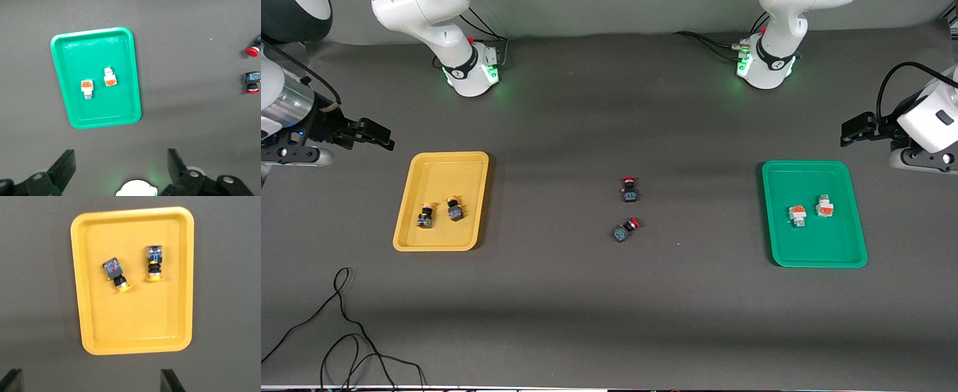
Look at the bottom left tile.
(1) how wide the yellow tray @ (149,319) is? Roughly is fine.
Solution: ~27cm
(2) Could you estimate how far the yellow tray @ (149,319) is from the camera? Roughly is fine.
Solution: ~58cm
